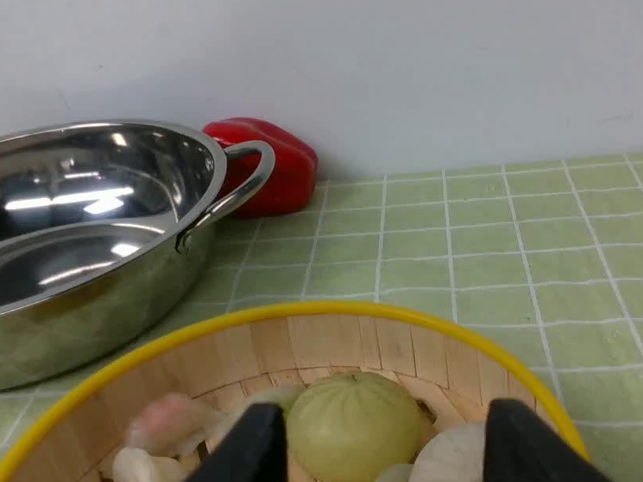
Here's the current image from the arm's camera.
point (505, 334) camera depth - 40 centimetres
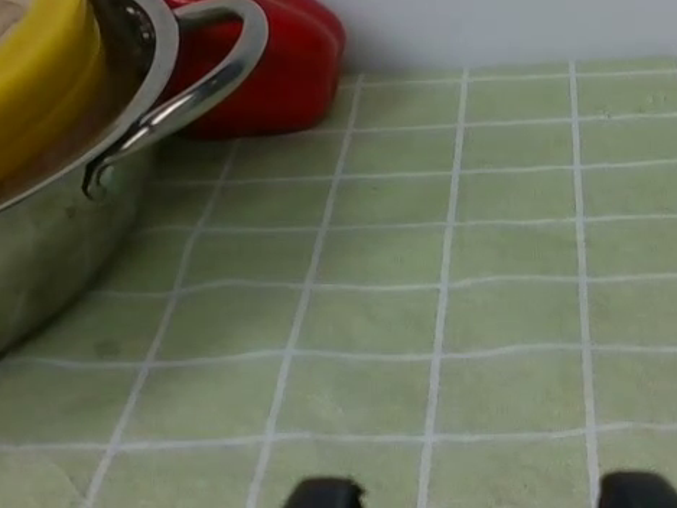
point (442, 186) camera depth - 51 centimetres
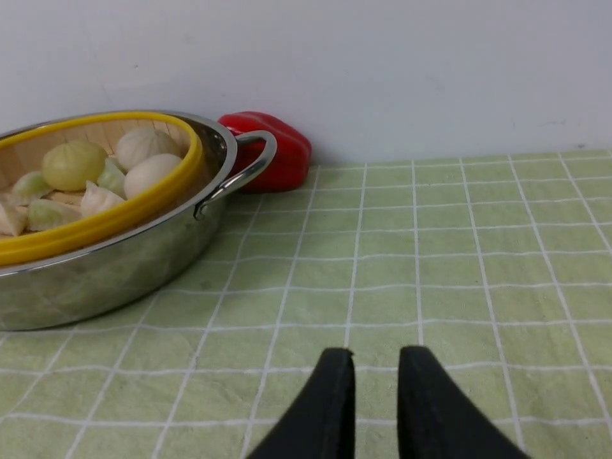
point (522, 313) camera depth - 37 centimetres
